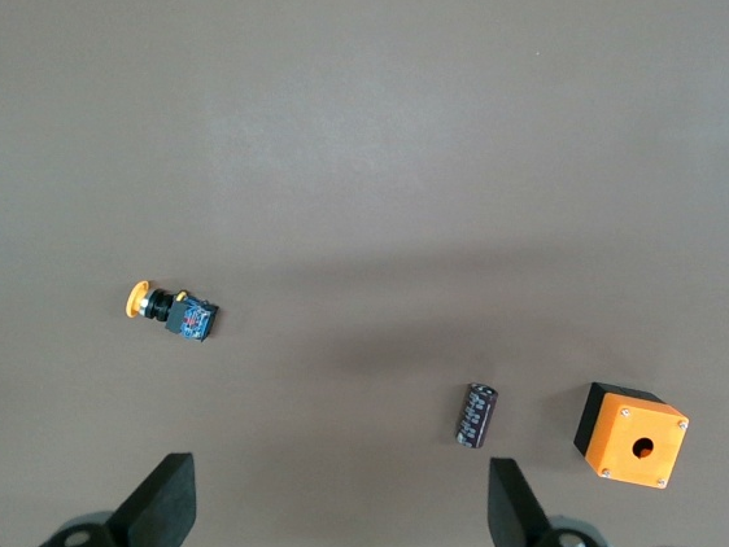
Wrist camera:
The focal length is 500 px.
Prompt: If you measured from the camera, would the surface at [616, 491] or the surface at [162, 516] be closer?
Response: surface at [162, 516]

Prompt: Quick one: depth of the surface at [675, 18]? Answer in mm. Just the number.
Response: 468

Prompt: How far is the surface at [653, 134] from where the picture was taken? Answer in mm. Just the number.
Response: 484

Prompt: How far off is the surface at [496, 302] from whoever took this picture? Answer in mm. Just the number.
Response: 514

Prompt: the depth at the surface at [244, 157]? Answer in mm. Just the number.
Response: 496

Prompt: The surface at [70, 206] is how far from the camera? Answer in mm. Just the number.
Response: 507

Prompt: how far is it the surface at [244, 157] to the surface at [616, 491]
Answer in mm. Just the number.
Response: 540

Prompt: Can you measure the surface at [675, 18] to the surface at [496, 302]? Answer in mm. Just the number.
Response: 317

